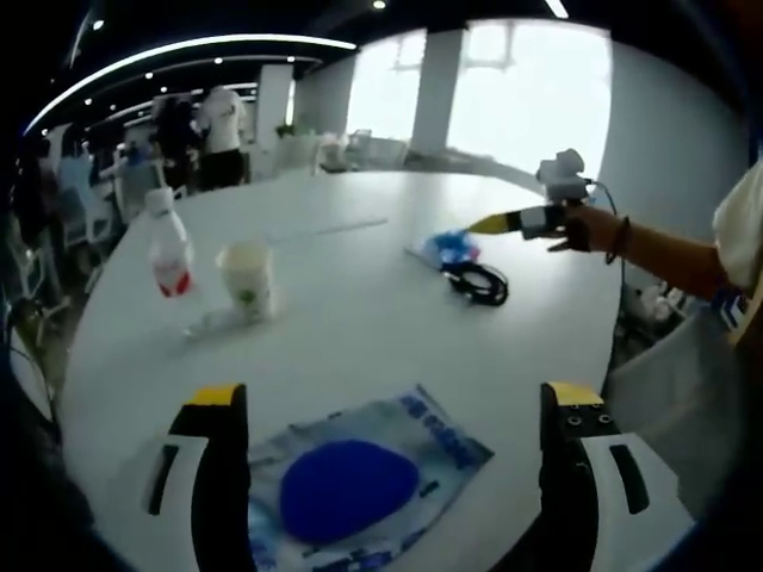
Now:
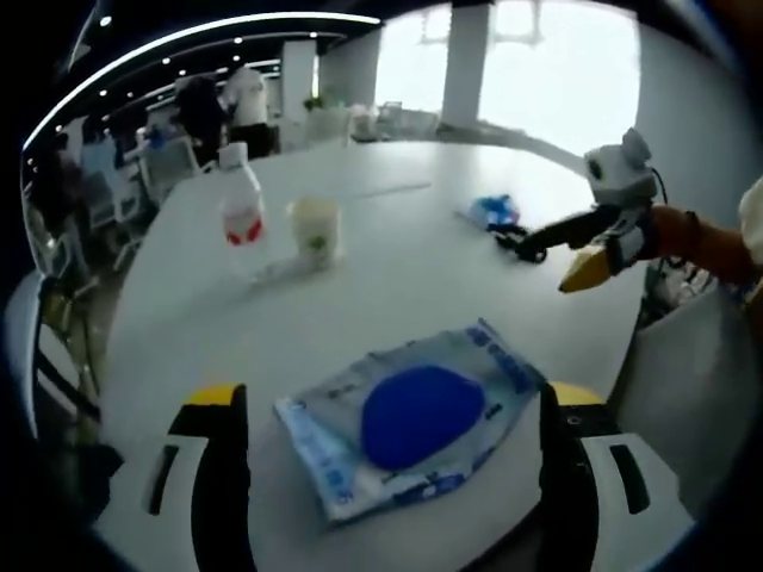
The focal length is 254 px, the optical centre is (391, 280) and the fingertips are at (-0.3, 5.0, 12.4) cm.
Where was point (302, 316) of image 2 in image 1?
[231, 376]
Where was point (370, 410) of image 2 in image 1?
[288, 485]
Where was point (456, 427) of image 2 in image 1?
[384, 505]
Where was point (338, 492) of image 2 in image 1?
[262, 559]
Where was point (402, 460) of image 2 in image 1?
[324, 536]
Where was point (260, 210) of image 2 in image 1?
[187, 262]
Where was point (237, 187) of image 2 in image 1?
[166, 236]
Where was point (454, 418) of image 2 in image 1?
[383, 496]
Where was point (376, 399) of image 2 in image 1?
[295, 474]
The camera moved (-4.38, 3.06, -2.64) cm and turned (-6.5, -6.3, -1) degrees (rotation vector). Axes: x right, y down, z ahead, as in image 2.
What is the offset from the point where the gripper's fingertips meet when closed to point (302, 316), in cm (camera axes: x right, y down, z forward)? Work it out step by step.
In image 1: (231, 376)
Lens distortion: too large to triangulate
Depth ≈ 25.9 cm
Right of the camera ≈ -9.6 cm
Down from the camera ≈ 3.9 cm
Offset = (right, down, depth) - fingertips = (-9.6, 3.9, 25.9) - (-0.3, 5.0, 12.4) = (-9.3, -1.1, 13.5) cm
Would the fingertips close on that exact spot? no
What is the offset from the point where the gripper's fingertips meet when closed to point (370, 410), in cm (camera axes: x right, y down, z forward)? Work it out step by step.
In image 1: (288, 485)
Lens distortion: too large to triangulate
Depth ≈ 17.5 cm
Right of the camera ≈ -1.6 cm
Down from the camera ≈ 10.0 cm
Offset = (right, down, depth) - fingertips = (-1.6, 10.0, 17.5) - (-0.3, 5.0, 12.4) = (-1.3, 5.0, 5.1) cm
Would the fingertips close on that exact spot? no
